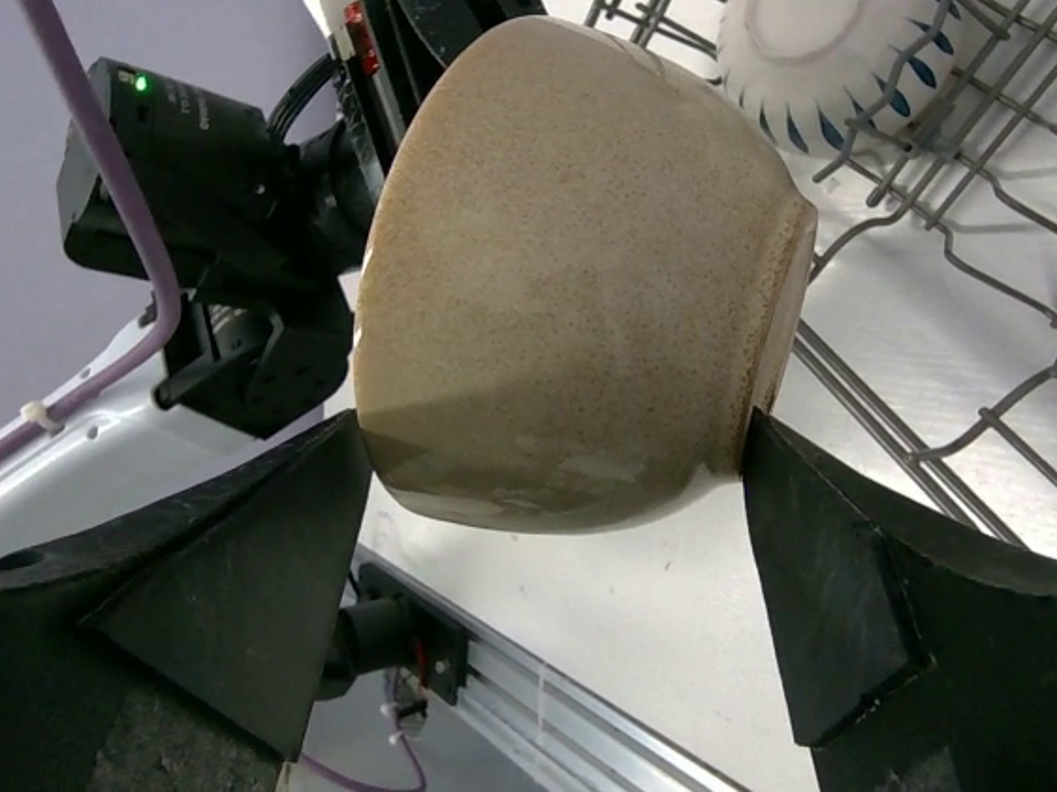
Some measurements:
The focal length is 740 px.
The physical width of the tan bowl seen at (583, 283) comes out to 8.3 centimetres.
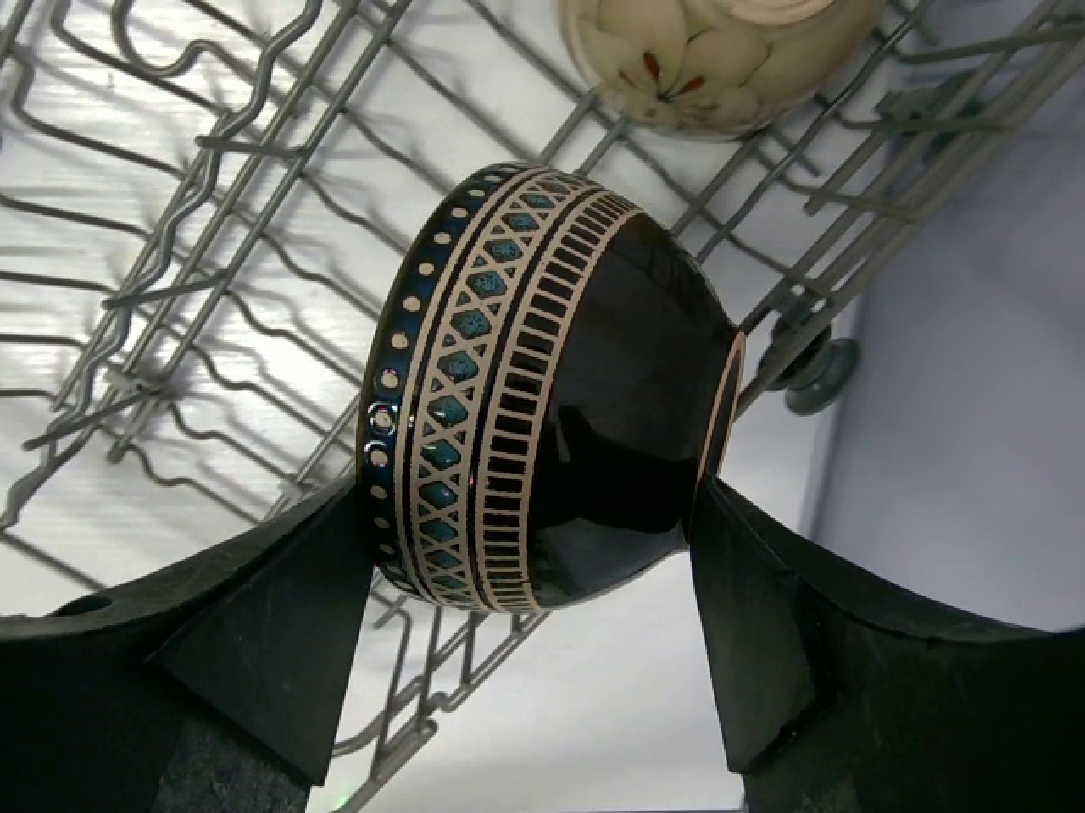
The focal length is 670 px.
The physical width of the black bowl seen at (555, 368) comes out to 7.2 centimetres.
